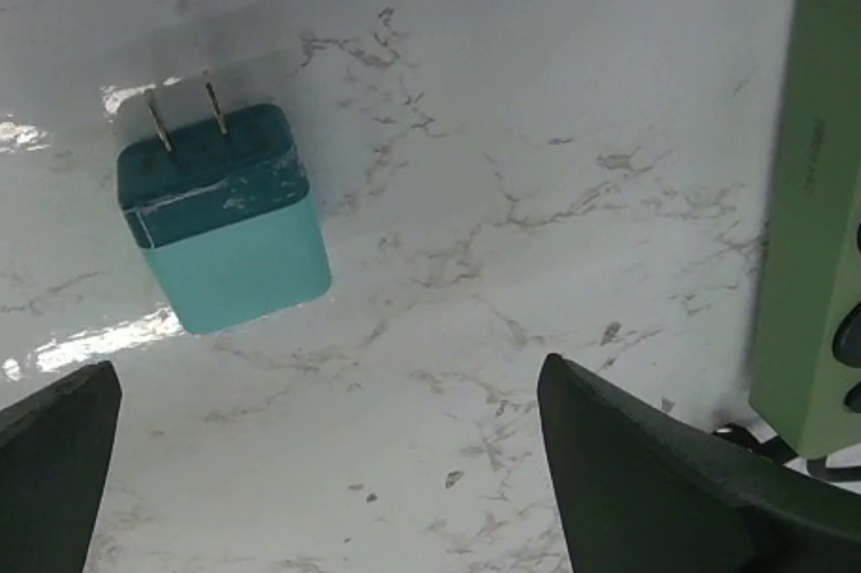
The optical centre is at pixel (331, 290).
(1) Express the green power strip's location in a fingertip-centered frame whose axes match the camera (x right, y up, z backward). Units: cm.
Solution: (16.8, -0.4, -9.1)
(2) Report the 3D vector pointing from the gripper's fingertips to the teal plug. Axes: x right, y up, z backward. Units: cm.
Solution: (-2.4, 3.9, -1.0)
